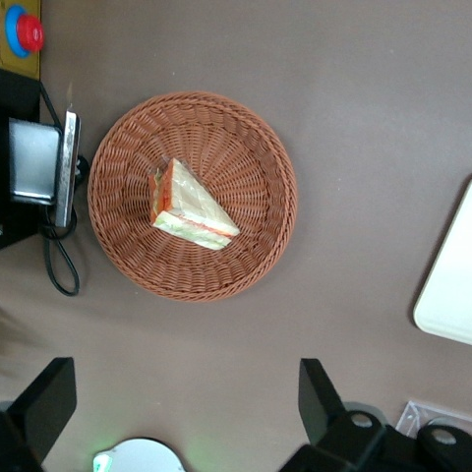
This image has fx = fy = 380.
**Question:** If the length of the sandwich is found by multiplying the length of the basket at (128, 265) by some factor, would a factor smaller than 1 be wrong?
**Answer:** No

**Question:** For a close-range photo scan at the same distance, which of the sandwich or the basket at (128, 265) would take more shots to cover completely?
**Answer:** The basket

